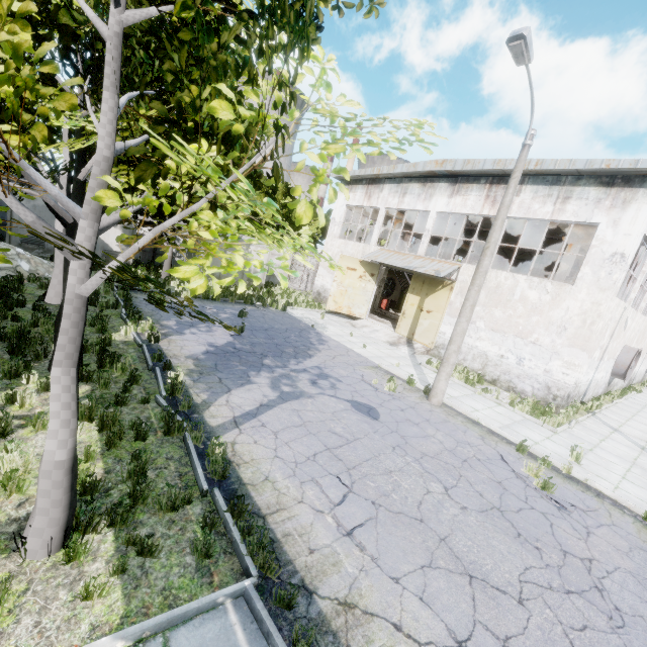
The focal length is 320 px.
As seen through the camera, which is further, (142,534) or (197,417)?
(197,417)

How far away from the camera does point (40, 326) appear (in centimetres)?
883

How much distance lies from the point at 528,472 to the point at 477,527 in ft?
10.8

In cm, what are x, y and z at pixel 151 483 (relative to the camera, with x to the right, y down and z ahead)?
(-260, 241, 487)

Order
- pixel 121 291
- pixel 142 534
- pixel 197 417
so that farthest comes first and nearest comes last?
pixel 121 291 > pixel 197 417 > pixel 142 534

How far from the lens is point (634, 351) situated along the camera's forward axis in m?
18.2

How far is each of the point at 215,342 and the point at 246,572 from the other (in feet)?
27.8

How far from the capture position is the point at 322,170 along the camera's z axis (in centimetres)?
267

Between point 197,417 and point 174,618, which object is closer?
point 174,618

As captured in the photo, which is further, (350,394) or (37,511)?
(350,394)

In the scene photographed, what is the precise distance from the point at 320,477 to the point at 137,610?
3.27 metres

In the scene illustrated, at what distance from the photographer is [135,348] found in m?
9.30

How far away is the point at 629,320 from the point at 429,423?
15313 millimetres

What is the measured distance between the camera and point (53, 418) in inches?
130

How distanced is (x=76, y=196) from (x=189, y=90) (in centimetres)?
604

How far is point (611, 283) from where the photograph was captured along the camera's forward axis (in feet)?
41.9

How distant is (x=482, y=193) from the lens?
1691cm

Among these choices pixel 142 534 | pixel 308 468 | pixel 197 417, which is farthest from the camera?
pixel 197 417

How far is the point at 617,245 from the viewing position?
12.7 m

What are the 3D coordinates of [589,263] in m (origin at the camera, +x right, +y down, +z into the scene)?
(10.97, -2.48, 13.32)

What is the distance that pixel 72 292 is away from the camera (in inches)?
124

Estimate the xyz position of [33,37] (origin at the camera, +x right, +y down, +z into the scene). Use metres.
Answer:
(-2.70, -2.66, 3.01)

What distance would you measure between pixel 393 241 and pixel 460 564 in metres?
24.3
